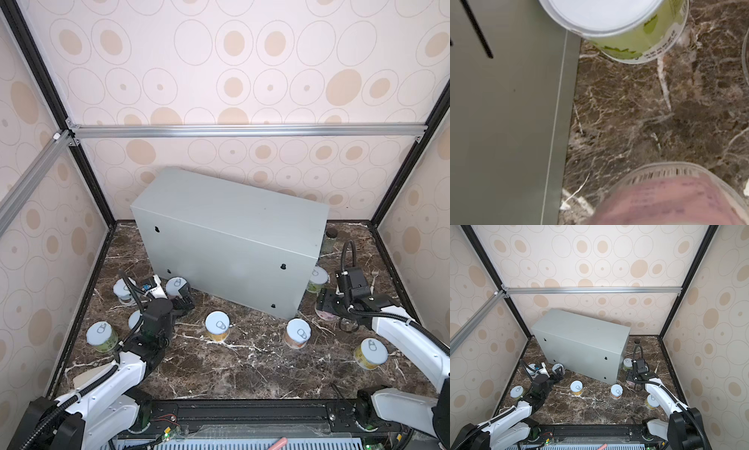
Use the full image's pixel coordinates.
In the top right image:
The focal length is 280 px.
The camera sees the spot at column 466, row 40 at a depth of 12.9 centimeters.
Comparing how far the spot at column 740, row 69 and the spot at column 599, row 3 are from the camera, the farther is the spot at column 740, row 69.
The vector from the spot at column 466, row 40 to the spot at column 455, row 37 has a length of 0.5 centimeters.
